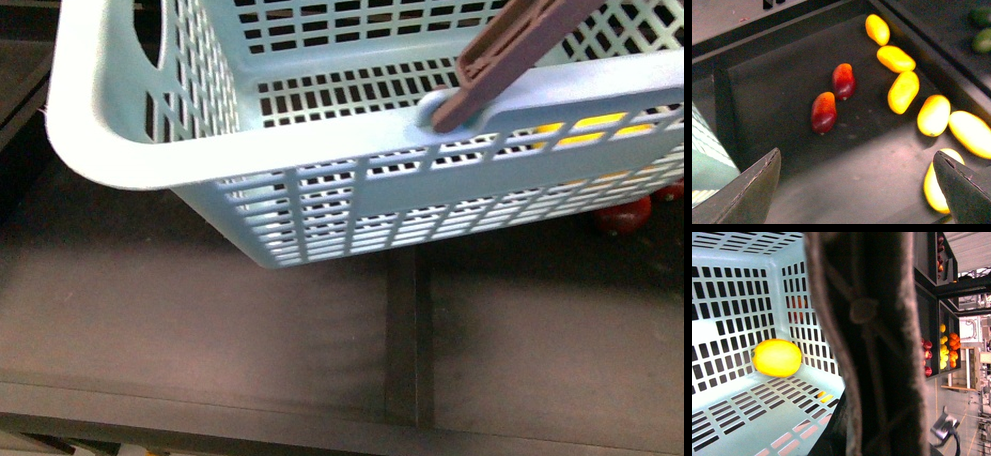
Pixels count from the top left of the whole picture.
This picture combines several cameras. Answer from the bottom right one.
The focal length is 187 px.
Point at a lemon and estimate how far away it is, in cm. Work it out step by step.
Pixel: (777, 358)
Opposite edges: (752, 357), (801, 357)
Apparent span = 801 − 752 = 49 px
Physical span ≈ 8.1 cm
Depth = focal length × physical span / apparent span = 187 × 8.1 / 49 = 30.9 cm
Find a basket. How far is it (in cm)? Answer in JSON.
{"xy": [734, 260], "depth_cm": 27.4}
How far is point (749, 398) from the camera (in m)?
0.288
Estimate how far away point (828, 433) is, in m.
0.081
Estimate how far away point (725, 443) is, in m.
0.215
